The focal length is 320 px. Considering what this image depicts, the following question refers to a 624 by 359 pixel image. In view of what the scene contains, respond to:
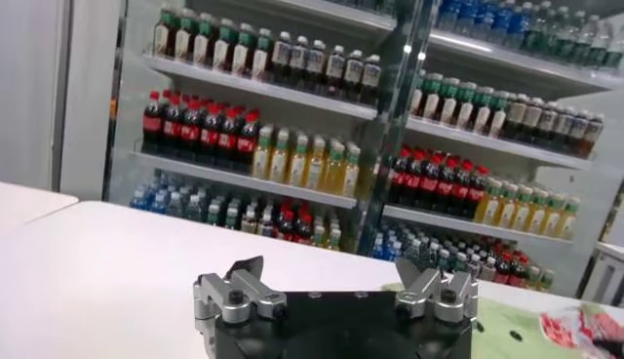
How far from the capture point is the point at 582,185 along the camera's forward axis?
4.634 ft

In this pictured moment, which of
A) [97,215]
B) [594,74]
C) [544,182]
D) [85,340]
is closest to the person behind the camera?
[85,340]

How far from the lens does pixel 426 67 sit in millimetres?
1399

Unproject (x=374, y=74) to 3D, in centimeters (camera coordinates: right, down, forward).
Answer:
(24.0, -41.7, 125.3)

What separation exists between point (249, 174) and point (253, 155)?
0.076 meters

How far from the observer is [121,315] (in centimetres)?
32.4

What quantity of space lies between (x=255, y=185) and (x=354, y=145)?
0.436 meters

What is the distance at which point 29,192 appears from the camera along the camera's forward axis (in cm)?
50.9

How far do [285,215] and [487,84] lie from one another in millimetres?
1111

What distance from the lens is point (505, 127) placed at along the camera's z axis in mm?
1338

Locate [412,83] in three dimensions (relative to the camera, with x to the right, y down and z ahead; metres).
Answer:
(0.353, -0.347, 1.135)

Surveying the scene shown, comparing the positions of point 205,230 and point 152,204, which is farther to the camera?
point 152,204

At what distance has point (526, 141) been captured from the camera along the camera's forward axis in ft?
4.449

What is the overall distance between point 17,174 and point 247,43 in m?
1.678

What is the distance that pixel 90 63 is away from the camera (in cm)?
175.3

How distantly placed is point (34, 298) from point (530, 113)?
1.599 m

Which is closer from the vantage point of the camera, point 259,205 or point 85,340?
point 85,340

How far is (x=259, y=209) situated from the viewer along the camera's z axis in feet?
4.614

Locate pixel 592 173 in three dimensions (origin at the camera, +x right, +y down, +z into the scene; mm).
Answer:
(1214, -34, 1378)

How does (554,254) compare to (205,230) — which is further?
(554,254)

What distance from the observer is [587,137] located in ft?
4.434

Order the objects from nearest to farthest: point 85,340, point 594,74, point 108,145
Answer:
point 85,340
point 108,145
point 594,74

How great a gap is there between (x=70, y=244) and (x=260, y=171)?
863 millimetres
